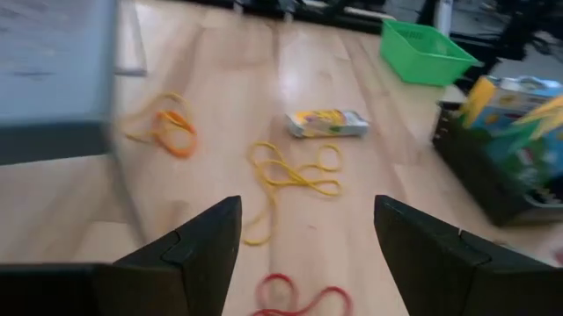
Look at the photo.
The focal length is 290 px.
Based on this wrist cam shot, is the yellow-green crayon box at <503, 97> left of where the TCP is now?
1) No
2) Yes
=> 1)
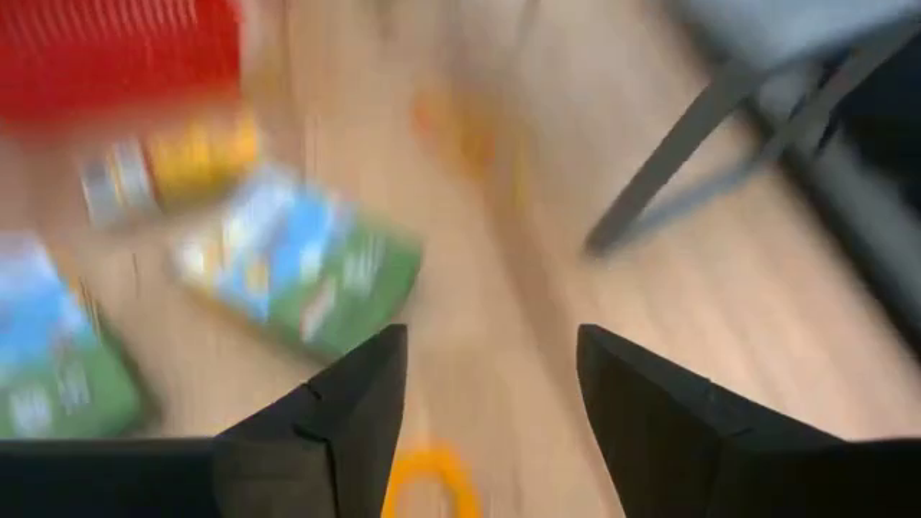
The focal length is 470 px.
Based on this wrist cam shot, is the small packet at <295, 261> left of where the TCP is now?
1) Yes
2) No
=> 1)
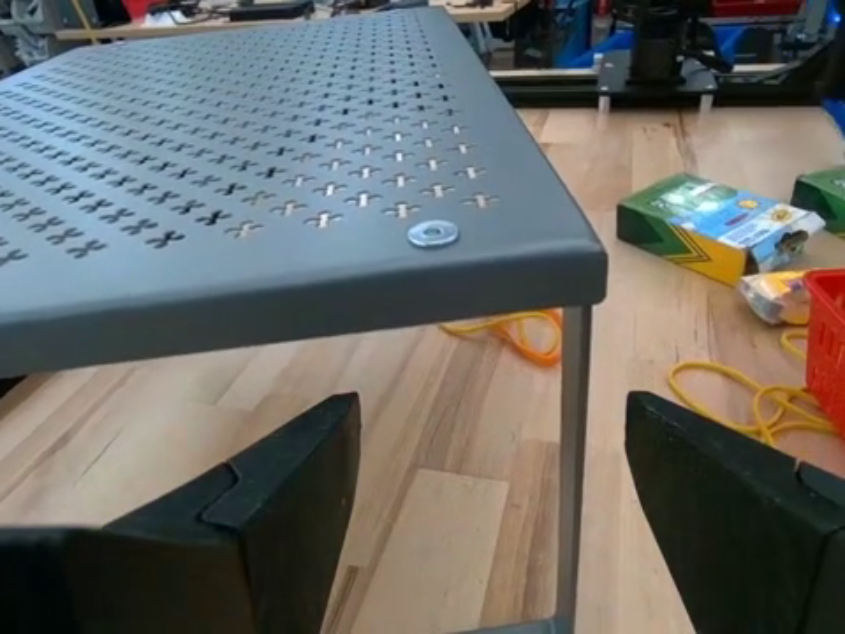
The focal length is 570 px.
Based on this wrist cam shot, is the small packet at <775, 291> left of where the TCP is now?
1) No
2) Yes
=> 1)
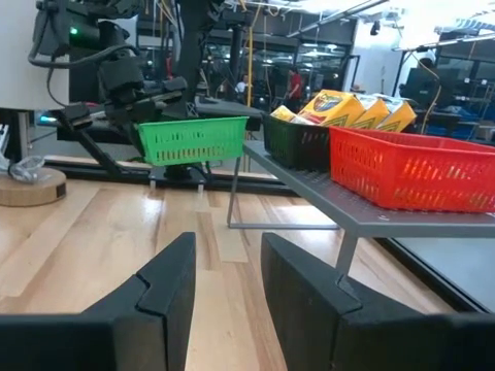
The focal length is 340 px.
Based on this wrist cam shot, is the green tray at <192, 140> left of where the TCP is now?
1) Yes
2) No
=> 1)
